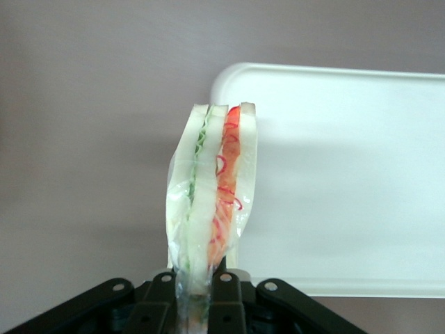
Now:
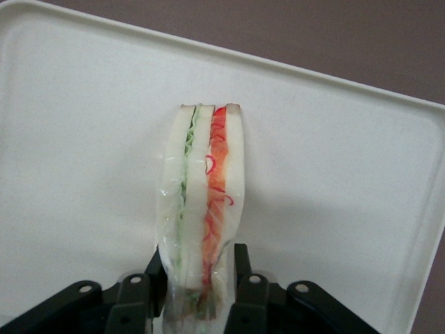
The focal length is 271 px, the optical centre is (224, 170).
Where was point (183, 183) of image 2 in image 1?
moved
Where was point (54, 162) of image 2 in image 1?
[267, 173]
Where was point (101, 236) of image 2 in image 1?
[302, 216]
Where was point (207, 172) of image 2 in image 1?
moved
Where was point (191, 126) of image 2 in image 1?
moved
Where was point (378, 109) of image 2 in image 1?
out of view
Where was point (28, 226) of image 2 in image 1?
[253, 218]
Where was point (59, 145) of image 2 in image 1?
[269, 161]
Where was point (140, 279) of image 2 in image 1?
on the gripper
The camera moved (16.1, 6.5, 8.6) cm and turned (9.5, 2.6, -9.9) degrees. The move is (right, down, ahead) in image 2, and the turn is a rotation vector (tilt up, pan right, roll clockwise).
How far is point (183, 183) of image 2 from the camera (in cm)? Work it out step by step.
Match in image 1: it moved, so can't triangulate
Estimated depth ~ 13.3 cm
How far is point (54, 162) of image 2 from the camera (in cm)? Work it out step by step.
Match in image 1: (267, 173)
Lens distortion: small
Corrected for the turn = (267, 173) rotated by (-9.5, -2.6, 9.9) degrees = (250, 225)
Disparity in x = 250 - 54 = 196 px
Pixels from centre = 250 - 224 = 26 px
Depth = (focal length * move right - pixels from centre * move ahead) / disparity = (271 * 16.1 - 26 * 8.6) / 196 = (4363.1 - 223.6) / 196 = 4139.5 / 196 = 21.1 cm
